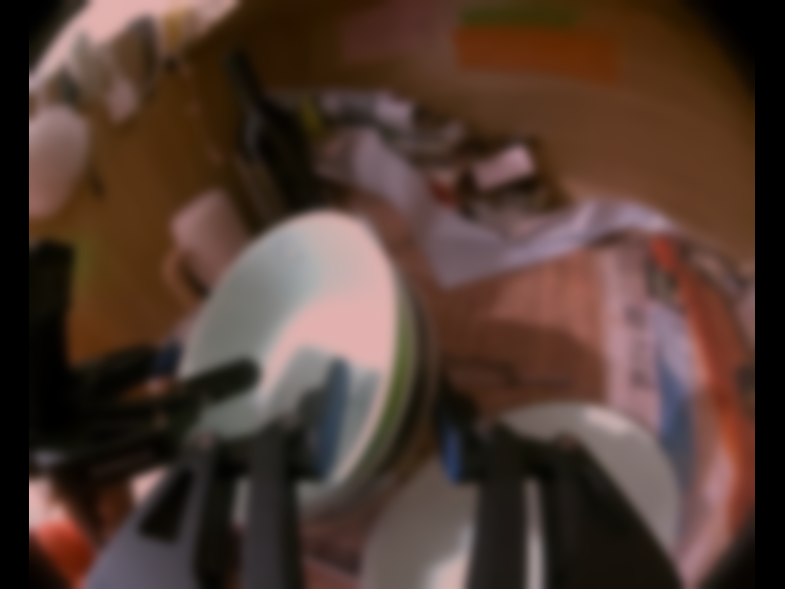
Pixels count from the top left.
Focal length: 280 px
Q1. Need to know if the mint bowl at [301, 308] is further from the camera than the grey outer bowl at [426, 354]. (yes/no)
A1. yes

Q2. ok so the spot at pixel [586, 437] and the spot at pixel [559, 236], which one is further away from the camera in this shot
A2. spot at pixel [559, 236]

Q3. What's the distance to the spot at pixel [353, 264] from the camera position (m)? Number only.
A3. 0.138

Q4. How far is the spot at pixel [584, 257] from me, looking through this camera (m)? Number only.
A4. 0.258

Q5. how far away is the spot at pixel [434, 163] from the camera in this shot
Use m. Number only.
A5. 0.281

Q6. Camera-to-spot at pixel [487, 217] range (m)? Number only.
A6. 0.300

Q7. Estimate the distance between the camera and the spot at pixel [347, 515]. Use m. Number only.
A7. 0.081

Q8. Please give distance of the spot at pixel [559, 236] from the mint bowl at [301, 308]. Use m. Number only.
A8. 0.288

